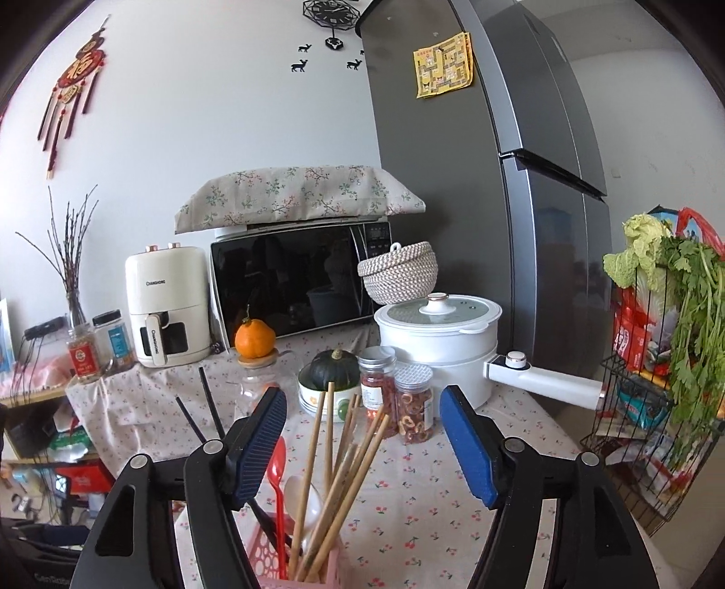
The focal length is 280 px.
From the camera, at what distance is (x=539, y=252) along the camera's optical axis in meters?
0.53

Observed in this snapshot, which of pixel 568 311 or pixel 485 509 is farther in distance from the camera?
pixel 568 311

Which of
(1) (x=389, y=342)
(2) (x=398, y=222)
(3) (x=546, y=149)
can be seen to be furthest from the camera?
(2) (x=398, y=222)

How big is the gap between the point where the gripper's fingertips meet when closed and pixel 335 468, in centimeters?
10.4

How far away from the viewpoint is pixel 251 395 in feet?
1.61

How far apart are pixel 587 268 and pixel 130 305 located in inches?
53.48

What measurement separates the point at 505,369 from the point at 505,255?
12.92 inches

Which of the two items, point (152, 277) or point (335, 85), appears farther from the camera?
point (335, 85)

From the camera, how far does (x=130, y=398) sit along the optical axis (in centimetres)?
48.9

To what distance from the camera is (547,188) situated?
0.52 meters

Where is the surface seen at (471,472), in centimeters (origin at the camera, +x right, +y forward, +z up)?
(3.3, 7.3, -4.8)

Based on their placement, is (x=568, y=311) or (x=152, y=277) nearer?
(x=152, y=277)

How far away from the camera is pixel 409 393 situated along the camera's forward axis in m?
0.39

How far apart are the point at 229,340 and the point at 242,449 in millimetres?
570

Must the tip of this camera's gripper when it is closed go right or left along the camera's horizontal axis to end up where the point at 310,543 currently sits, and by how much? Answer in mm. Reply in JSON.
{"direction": "left", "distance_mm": 45}

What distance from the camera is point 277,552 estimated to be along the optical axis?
0.584 ft

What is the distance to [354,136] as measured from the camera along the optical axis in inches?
35.82

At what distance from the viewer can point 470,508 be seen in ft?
0.89

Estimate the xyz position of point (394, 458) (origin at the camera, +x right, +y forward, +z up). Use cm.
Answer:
(4.5, 38.4, -21.1)

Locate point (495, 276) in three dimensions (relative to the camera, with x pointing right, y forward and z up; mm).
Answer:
(325, 642, 108)

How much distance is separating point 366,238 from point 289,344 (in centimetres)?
32.6

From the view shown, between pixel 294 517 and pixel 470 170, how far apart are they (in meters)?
0.78

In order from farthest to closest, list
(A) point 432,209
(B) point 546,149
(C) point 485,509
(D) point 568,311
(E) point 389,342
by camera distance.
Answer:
1. (A) point 432,209
2. (D) point 568,311
3. (B) point 546,149
4. (E) point 389,342
5. (C) point 485,509

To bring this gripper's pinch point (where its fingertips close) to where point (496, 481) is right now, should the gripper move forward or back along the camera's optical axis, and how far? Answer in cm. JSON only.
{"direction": "back", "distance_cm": 7.0}

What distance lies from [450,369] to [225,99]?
1.10m

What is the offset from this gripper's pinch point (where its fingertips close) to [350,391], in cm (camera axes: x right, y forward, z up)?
(-2.6, 33.2, -8.5)

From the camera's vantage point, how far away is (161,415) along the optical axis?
53.0 centimetres
